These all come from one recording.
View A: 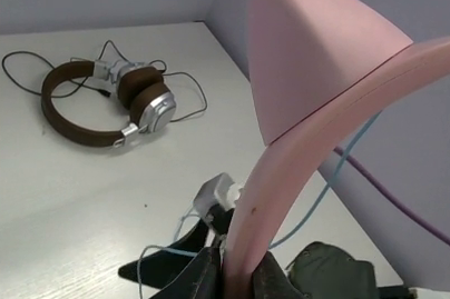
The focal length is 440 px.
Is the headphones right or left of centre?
left
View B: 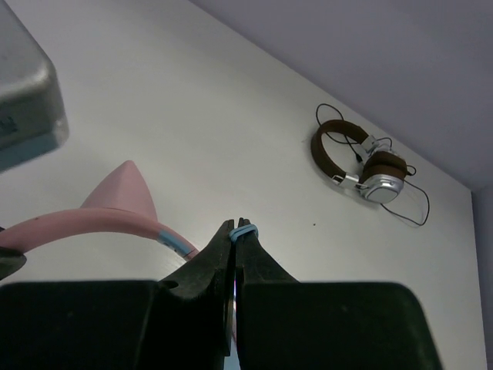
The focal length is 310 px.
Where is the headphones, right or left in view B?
right
